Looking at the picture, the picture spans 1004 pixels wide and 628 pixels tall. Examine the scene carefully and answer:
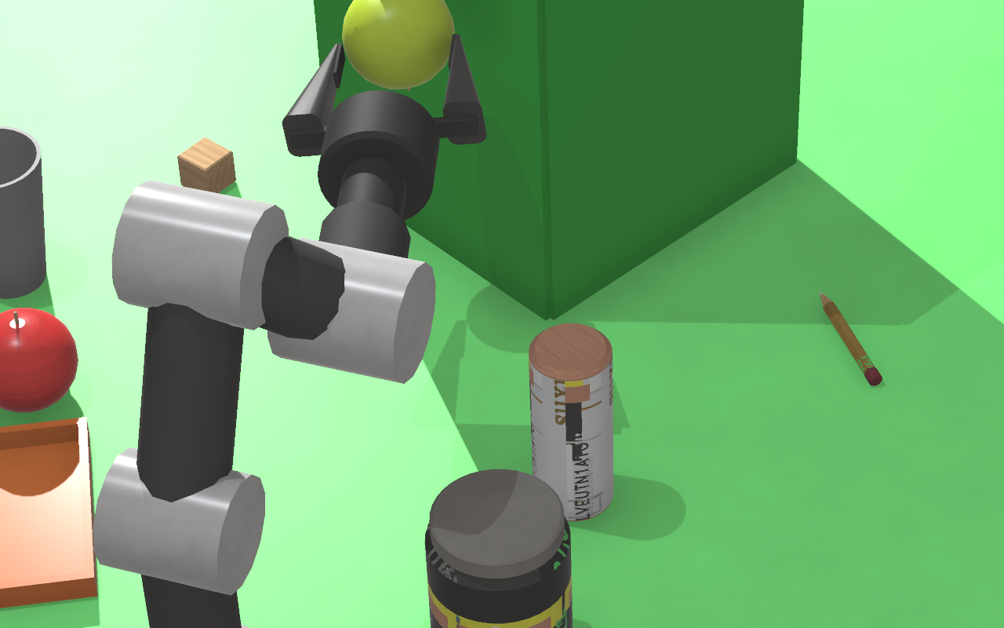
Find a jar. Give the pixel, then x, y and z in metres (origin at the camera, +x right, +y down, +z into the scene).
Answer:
[499,553], at (-0.002, 0.140, 1.711)

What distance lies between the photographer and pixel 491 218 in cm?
205.5

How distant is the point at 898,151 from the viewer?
2.20 m

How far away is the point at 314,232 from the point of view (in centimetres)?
214.7

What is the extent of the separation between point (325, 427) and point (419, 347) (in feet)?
0.99

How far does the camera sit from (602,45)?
1.95 metres

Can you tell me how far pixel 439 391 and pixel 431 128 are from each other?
265mm

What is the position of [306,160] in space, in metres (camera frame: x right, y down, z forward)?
(-0.148, -0.116, 2.211)

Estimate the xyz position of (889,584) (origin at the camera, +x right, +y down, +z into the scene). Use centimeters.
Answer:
(24.7, 17.3, 186.6)

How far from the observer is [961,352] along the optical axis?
6.652 feet

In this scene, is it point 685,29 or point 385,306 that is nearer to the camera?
point 385,306

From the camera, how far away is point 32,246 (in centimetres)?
207.9

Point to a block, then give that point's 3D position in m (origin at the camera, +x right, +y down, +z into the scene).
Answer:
(206, 166), at (-0.219, -0.109, 2.162)

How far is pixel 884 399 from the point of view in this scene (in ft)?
6.54

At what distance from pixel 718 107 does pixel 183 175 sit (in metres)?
0.41

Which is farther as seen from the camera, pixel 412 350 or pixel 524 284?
pixel 524 284

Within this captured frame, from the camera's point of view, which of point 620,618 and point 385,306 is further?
point 620,618

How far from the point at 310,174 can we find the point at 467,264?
0.16 m

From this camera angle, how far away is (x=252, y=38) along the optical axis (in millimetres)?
2331
